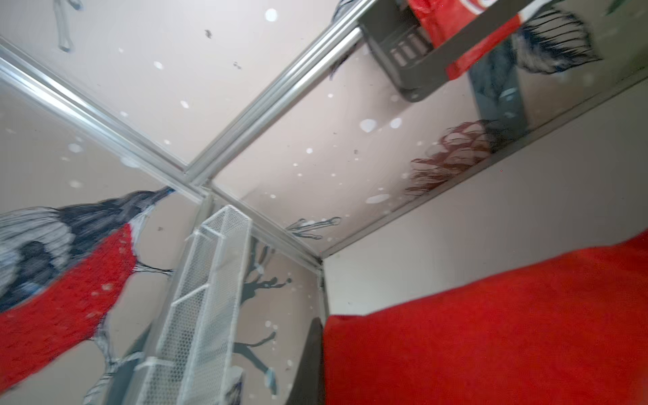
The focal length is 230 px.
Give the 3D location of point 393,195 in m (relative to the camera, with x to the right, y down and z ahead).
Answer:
(0.190, -0.006, 0.610)

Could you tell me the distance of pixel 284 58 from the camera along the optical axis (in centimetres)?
38.4

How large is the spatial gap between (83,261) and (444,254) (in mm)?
607

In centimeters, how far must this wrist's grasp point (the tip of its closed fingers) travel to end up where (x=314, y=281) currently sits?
63.9

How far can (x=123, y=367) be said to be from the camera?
0.932 feet

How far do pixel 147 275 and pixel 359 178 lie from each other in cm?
44.8

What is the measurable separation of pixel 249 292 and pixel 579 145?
2.338 ft

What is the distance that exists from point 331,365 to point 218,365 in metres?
0.280

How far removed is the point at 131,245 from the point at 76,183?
0.113m

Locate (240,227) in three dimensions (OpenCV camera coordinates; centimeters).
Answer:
(-15.2, 5.2, 42.2)

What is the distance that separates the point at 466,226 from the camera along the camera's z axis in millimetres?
486

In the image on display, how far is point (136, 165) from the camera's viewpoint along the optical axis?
41.8cm

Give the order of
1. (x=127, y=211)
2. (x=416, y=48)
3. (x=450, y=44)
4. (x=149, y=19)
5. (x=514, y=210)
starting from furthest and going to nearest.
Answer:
(x=514, y=210) > (x=127, y=211) > (x=149, y=19) > (x=416, y=48) > (x=450, y=44)

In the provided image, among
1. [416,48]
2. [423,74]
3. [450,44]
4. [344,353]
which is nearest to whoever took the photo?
[344,353]

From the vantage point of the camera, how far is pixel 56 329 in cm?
25.6

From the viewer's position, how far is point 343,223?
0.658 m

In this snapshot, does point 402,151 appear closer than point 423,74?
No

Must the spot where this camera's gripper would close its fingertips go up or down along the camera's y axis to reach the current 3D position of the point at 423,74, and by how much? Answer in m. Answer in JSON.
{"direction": "up", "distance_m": 0.185}

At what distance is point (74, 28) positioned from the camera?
1.053 ft

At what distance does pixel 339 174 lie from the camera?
1.812 feet

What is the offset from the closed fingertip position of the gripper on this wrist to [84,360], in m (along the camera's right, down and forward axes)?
(-0.273, 0.125, 0.168)

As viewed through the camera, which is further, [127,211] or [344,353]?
[127,211]

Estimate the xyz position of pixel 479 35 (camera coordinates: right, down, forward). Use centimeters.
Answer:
(16.9, -16.3, 24.5)

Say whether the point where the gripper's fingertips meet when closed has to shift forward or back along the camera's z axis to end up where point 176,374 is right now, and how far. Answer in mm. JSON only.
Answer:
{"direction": "forward", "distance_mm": 184}

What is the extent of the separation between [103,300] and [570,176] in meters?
0.772

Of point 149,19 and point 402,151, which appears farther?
point 402,151

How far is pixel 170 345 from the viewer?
294 millimetres
